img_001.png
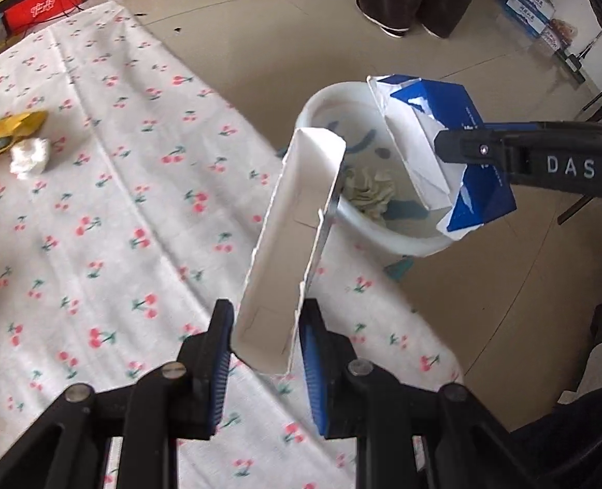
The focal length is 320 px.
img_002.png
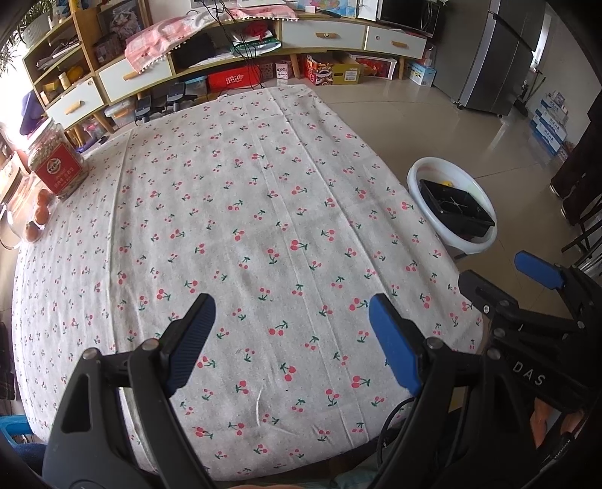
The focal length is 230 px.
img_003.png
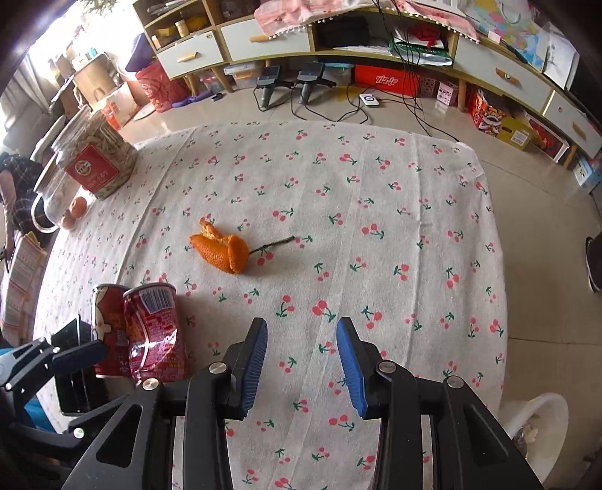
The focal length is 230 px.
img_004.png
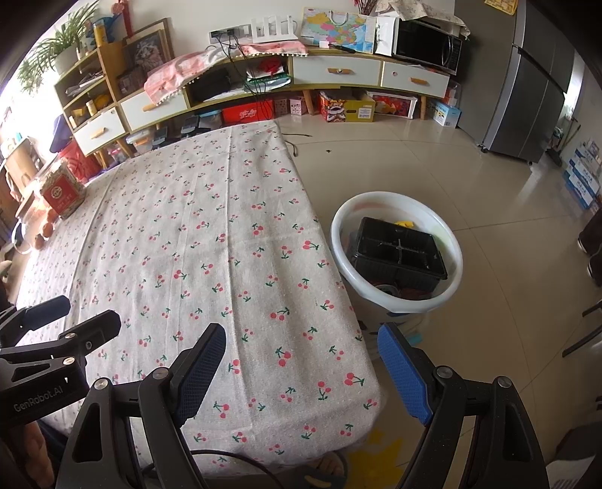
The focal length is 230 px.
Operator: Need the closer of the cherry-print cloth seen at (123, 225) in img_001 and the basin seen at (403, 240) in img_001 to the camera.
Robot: That would be the cherry-print cloth.
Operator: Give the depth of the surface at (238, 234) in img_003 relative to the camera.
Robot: Close to 19.9 cm.
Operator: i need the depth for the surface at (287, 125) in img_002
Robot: Somewhere near 34.0 cm.
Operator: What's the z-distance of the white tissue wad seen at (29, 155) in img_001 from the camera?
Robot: 16.0 cm.
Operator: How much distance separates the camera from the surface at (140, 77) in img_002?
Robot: That's 71.4 cm.
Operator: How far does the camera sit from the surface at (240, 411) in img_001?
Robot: 16.0 cm, roughly.
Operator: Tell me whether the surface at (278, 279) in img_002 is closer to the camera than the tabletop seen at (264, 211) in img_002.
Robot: yes
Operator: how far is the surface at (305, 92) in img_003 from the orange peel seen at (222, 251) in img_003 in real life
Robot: roughly 83.7 cm
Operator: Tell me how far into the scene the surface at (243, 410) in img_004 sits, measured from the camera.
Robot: Close to 16.4 cm.
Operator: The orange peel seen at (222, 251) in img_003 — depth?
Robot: About 17.5 cm from the camera.
